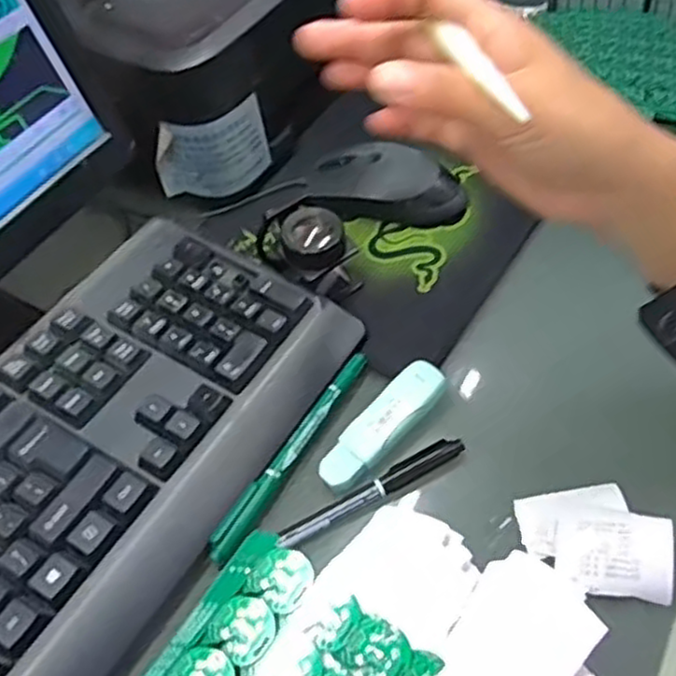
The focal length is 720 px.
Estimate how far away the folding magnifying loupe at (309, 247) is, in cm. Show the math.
Opposite edges: (256, 249), (358, 249)
Physical span across the line of sight ~ 6.5 cm
Apparent span = 358 - 256 = 102 px
Distance from the camera = focal length * physical span / apparent span = 720 * 6.5 / 102 = 45.9 cm
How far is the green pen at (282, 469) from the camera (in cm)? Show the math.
Opposite edges: (367, 360), (210, 559)
Physical span across the line of sight ~ 14.0 cm
Apparent span = sqrt((367 - 210)**2 + (559 - 360)**2) = 253 px
Distance from the camera = focal length * physical span / apparent span = 720 * 14.0 / 253 = 39.8 cm
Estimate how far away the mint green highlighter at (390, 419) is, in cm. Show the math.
Opposite edges: (438, 368), (325, 483)
Physical span across the line of sight ~ 8.9 cm
Apparent span = sqrt((438 - 325)**2 + (483 - 368)**2) = 161 px
Distance from the camera = focal length * physical span / apparent span = 720 * 8.9 / 161 = 39.8 cm
